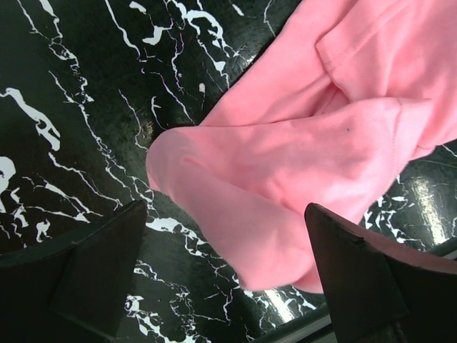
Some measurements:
the pink cloth at (307, 164) approach depth from the jaw tips: 4.6 centimetres
the pink cloth at (307, 164) left/right from fingers: 5.5 centimetres to the right
